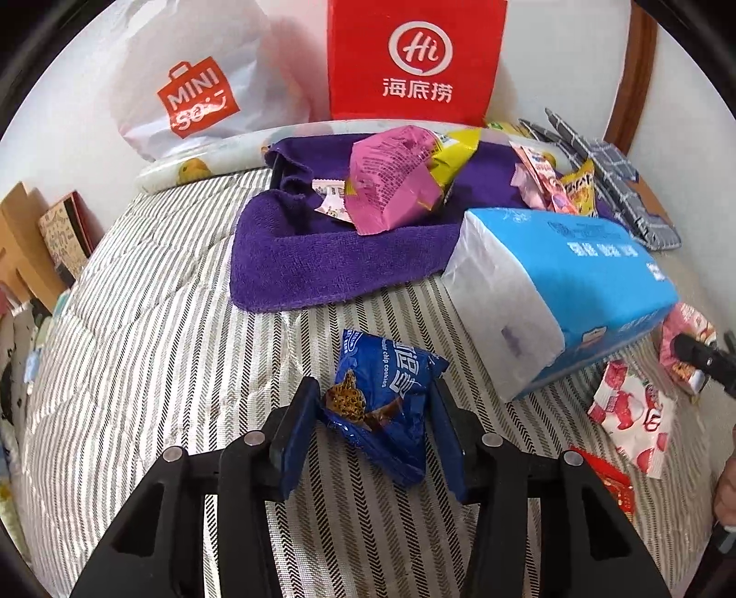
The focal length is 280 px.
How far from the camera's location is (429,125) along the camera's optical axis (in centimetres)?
28.9

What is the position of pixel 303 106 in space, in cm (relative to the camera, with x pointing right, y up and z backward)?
(-9.3, 27.4, -29.4)

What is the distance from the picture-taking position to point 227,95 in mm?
220

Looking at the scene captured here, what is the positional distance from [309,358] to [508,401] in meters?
0.10

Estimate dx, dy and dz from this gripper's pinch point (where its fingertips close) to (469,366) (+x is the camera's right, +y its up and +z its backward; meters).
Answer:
(0.049, 0.007, -0.008)

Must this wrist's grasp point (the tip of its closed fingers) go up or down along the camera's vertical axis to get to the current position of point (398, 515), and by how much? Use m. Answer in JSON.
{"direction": "down", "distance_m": 0.045}

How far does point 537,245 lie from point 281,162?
226 mm

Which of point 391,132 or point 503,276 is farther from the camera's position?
point 391,132

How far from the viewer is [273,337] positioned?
144mm

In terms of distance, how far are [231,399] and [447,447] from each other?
0.10 meters

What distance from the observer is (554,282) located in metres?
0.10

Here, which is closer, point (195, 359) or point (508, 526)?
point (508, 526)

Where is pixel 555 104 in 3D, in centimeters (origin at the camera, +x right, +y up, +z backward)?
(39.0, 44.7, -38.5)

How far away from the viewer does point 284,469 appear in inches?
2.60

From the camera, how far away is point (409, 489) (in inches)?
3.86

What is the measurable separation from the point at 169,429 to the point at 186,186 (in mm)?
296

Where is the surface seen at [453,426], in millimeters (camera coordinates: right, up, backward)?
(25, -35, -80)

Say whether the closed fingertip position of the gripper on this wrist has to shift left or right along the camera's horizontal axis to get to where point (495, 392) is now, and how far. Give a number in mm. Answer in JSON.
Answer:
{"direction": "right", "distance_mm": 61}

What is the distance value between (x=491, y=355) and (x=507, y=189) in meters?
0.23

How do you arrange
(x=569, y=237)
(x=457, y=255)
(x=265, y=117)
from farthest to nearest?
(x=265, y=117)
(x=457, y=255)
(x=569, y=237)

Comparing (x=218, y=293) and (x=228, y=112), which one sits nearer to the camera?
(x=218, y=293)

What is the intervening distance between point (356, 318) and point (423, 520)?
4.19 inches

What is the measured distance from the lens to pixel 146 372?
122 mm

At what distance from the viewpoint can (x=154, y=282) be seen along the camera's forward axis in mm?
167

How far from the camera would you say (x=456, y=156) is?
0.477ft

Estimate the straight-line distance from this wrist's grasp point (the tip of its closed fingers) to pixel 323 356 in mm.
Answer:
30

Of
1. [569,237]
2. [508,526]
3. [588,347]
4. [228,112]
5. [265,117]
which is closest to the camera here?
[508,526]
